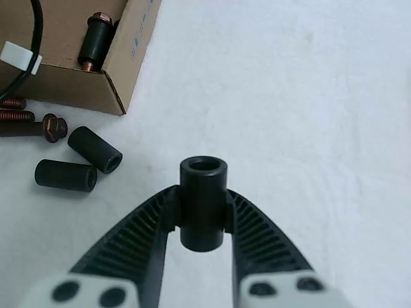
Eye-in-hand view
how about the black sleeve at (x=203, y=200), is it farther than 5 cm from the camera yes
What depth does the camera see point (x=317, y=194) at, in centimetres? Close to 20.4 cm.
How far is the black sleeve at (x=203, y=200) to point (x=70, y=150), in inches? About 5.3 in, straight-line.
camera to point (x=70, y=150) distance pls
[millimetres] About 209 mm from the camera.
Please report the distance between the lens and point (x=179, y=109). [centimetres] About 22.5 cm from the camera.
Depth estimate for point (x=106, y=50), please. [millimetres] Close to 227 mm.
